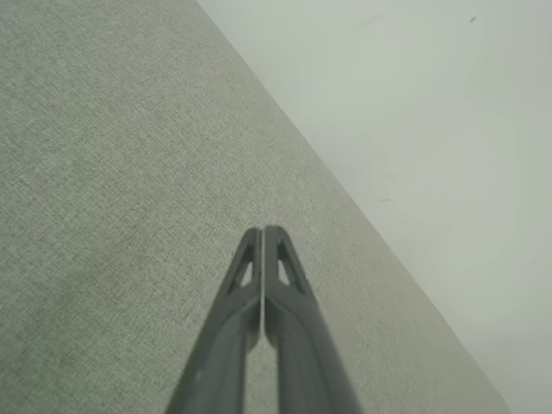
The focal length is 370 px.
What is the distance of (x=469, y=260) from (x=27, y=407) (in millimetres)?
757

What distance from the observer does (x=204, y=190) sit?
239 mm

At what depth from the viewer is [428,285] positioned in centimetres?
76.2

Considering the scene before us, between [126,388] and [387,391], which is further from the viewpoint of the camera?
[387,391]

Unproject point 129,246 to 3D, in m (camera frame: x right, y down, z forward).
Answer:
(-0.072, 0.020, 0.178)

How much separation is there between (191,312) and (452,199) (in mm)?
599

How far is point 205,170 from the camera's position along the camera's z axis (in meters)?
0.25

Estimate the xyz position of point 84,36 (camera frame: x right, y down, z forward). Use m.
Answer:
(-0.119, -0.106, 0.226)

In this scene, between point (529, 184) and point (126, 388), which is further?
point (529, 184)

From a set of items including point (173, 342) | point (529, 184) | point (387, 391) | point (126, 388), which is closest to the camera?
point (126, 388)

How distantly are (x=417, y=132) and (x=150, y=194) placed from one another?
0.53 m

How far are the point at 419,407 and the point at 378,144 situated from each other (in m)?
0.42

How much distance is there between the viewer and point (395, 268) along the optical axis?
19.22 inches

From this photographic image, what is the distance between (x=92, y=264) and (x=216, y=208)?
9.3 cm

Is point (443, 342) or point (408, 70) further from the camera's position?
point (408, 70)

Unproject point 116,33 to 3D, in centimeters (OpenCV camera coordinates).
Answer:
(-11.0, -12.0, 25.3)

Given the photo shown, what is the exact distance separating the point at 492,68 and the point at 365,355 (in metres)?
0.48

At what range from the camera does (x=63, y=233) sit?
15.7cm

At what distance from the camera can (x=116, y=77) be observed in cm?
22.9

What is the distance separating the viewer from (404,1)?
53.5cm

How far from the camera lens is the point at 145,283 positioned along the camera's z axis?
0.577 feet

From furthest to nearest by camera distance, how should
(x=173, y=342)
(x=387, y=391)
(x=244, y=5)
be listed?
(x=244, y=5) → (x=387, y=391) → (x=173, y=342)

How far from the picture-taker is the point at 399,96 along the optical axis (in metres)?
0.60
